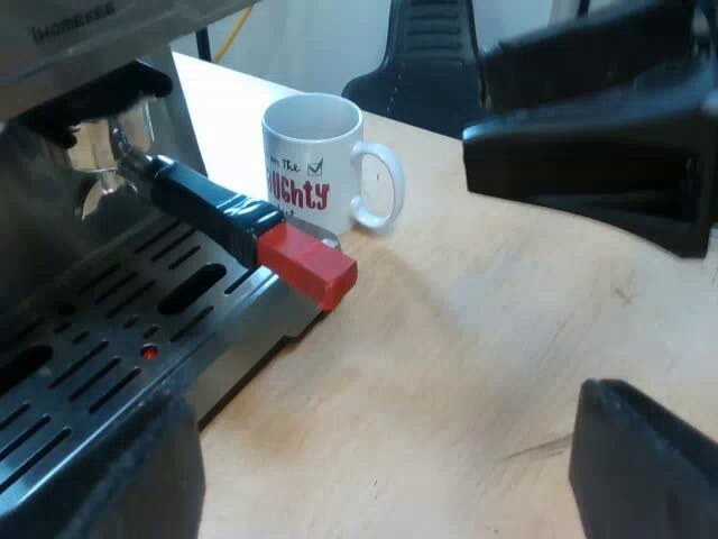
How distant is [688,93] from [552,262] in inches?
14.83

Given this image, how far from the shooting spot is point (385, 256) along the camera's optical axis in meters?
0.559

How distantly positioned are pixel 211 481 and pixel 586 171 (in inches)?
11.27

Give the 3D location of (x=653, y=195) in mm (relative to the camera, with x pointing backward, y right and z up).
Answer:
(-208, 87, 28)

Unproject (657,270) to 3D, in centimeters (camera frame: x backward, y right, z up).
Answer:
(-55.3, 23.4, 1.3)

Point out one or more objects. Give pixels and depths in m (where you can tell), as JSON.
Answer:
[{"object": "wooden table", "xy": [471, 337], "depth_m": 0.491}, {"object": "plain white wall", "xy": [303, 39], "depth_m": 1.442}, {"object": "white lettered mug", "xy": [309, 157], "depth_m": 0.516}, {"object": "black office chair", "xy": [432, 51], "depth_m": 1.178}, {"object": "yellow cable", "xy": [232, 34]}]

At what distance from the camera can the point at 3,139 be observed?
37.3cm

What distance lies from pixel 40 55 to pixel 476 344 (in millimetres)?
330

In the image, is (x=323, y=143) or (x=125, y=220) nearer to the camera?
(x=125, y=220)

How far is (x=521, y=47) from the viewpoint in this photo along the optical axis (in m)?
0.236

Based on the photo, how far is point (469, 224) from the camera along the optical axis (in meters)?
0.596

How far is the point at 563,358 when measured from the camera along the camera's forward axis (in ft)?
1.566

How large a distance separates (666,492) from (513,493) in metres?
0.326

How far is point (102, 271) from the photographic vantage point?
44.7 cm

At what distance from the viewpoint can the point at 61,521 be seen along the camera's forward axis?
0.255 feet

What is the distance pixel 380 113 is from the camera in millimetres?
1123

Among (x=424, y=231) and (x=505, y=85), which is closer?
(x=505, y=85)

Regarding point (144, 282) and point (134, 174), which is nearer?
point (134, 174)
